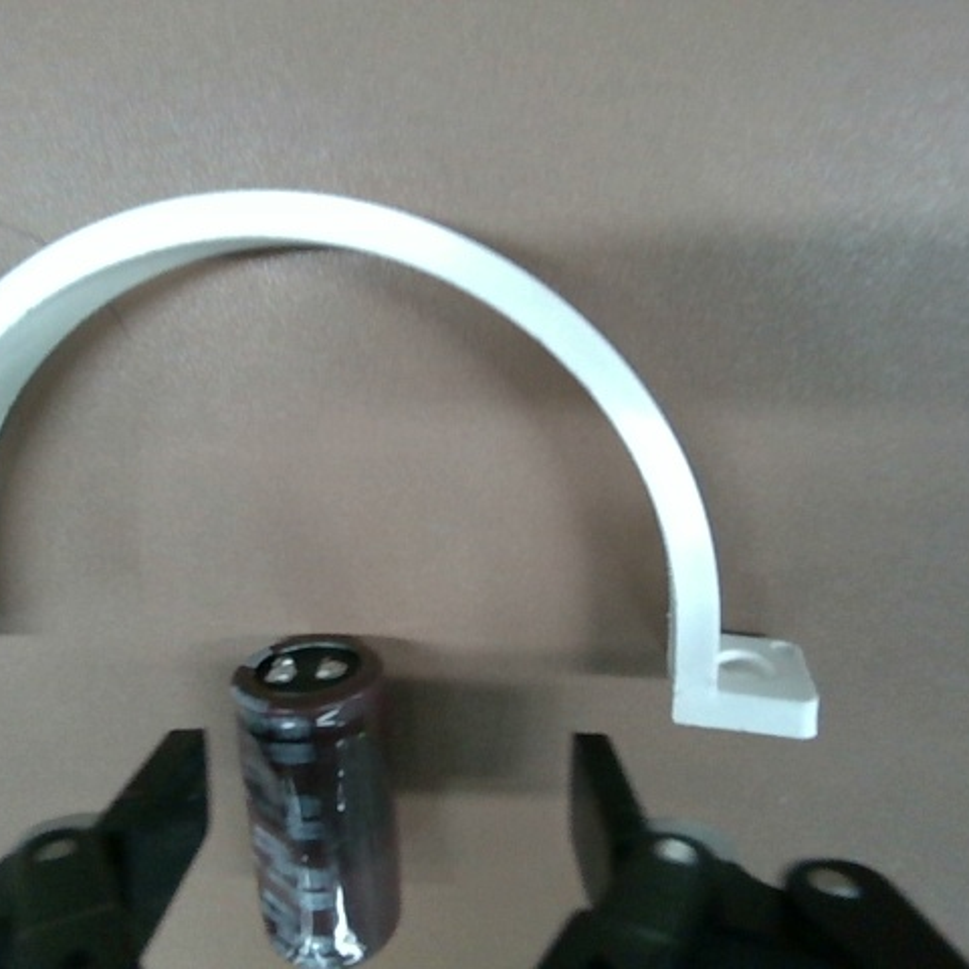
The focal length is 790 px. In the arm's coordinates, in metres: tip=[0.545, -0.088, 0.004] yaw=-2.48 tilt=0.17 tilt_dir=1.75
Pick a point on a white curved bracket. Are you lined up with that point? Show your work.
White curved bracket: pixel (289, 233)
Going straight down, the gripper lands at: (387, 789)
Error right in the image ~ -0.010 m
Error up in the image ~ 0.111 m
Image right, in the arm's axes = (cos(yaw), sin(yaw)) = (cos(-2.48), sin(-2.48)) = (-0.789, -0.614)
Image up, in the arm's axes = (-sin(yaw), cos(yaw)) = (0.614, -0.789)
Move = error right * image right + error up * image up = -0.010 * (-0.789, -0.614) + 0.111 * (0.614, -0.789) = (0.076, -0.081) m
New position = tip + move = (0.545, -0.088) + (0.076, -0.081) = (0.621, -0.169) m
Length of the move = sqrt(0.076**2 + (-0.081)**2) = 0.111 m
Lined up (within 0.02 m)? 0.111 >= 0.02, so no
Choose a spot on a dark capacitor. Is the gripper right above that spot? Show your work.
Dark capacitor: pixel (313, 798)
Going straight down, the gripper lands at: (387, 789)
Error right in the image ~ -0.012 m
Error up in the image ~ 0.008 m
Image right, in the arm's axes = (cos(yaw), sin(yaw)) = (cos(-2.48), sin(-2.48)) = (-0.789, -0.614)
Image up, in the arm's axes = (-sin(yaw), cos(yaw)) = (0.614, -0.789)
Move = error right * image right + error up * image up = -0.012 * (-0.789, -0.614) + 0.008 * (0.614, -0.789) = (0.014, 0.001) m
New position = tip + move = (0.545, -0.088) + (0.014, 0.001) = (0.559, -0.087) m
Length of the move = sqrt(0.014**2 + 0.001**2) = 0.014 m
Lined up (within 0.02 m)? 0.014 < 0.02, so yes
